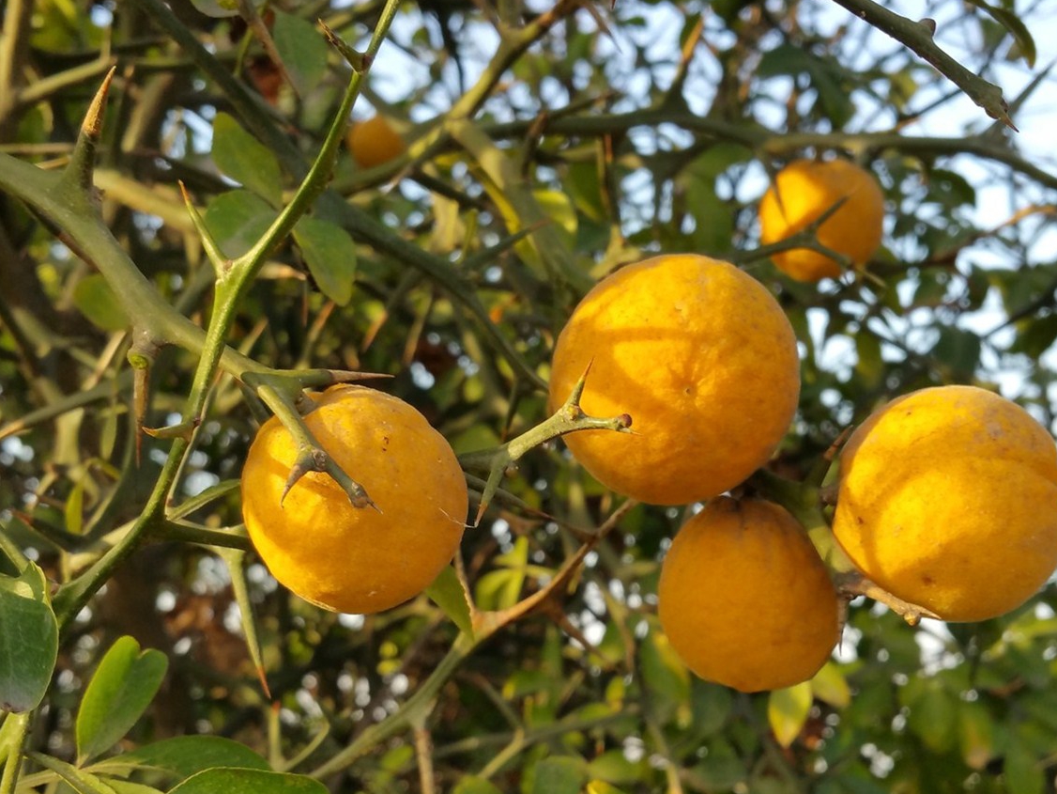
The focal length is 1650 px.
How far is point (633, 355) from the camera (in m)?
0.294
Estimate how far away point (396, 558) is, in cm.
26.6
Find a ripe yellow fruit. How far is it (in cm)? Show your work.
Pixel: (679, 376)
Opposite edges: (656, 500), (697, 255)
Apparent size = √((697 − 656)² + (500 − 255)²) = 248 px
True size ≈ 4.5 cm
Distance = focal length × true size / apparent size = 1650 × 4.5 / 248 = 29.9 cm
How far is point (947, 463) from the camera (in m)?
0.291
